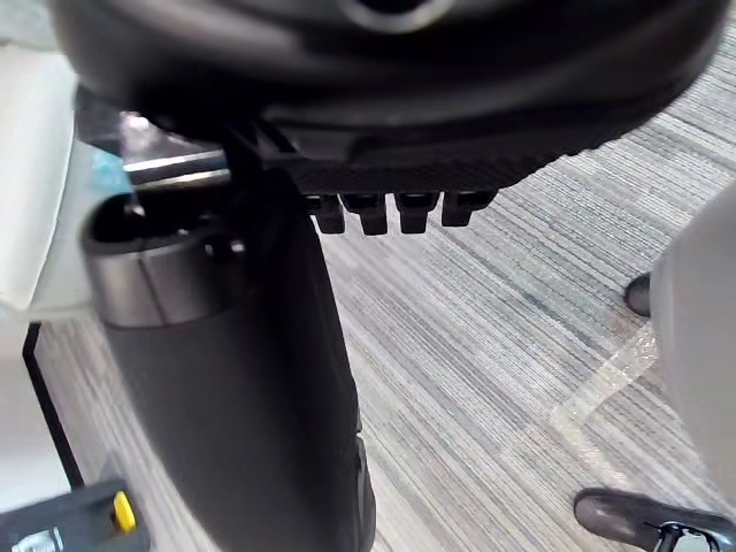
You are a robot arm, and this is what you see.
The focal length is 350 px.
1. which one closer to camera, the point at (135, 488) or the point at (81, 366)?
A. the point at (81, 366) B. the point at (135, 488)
B
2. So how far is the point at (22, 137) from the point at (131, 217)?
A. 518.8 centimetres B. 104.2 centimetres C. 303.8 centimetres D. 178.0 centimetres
B
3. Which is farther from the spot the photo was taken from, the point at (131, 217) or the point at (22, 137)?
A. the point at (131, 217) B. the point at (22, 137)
B
